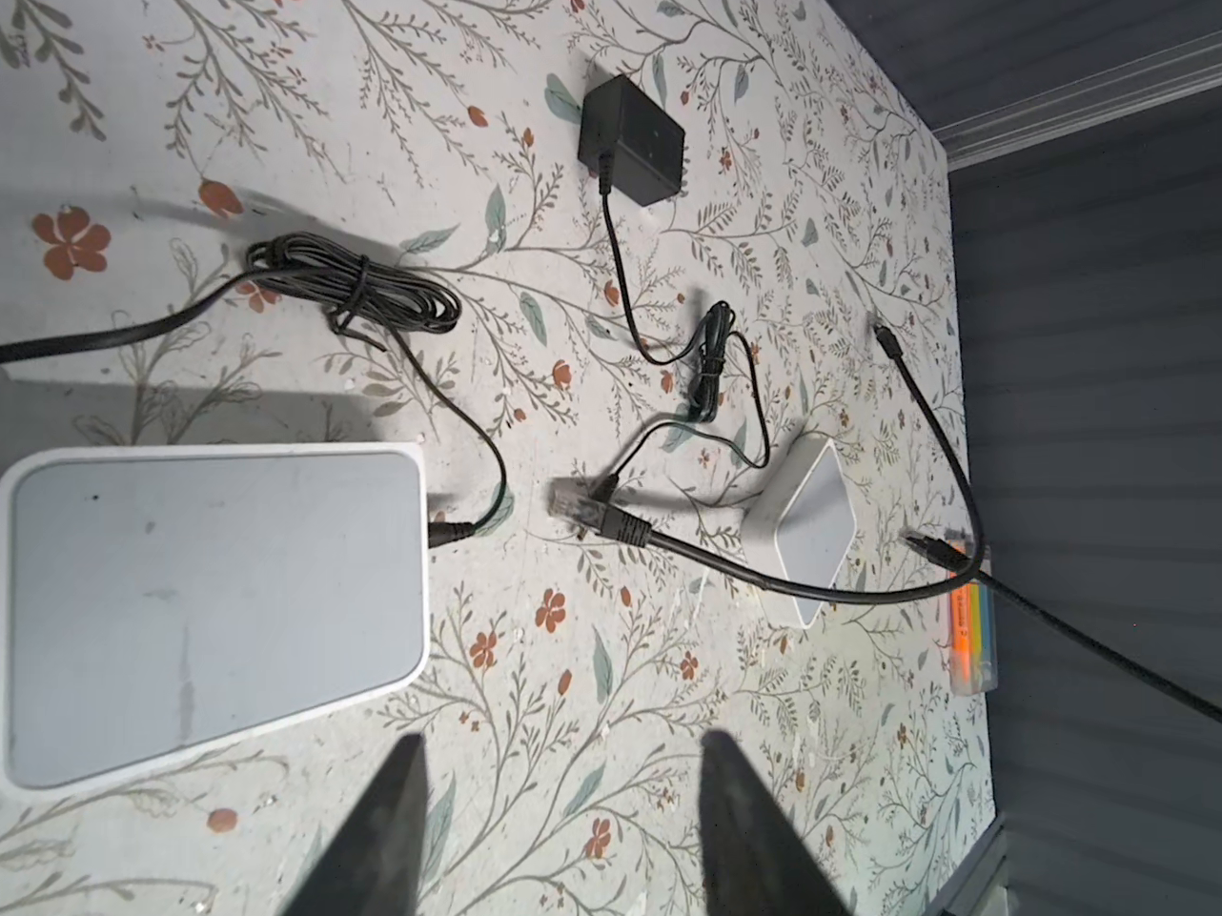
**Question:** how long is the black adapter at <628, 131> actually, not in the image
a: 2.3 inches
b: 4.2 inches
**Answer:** a

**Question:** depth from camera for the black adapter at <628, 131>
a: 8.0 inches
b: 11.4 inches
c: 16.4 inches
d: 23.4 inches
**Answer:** b

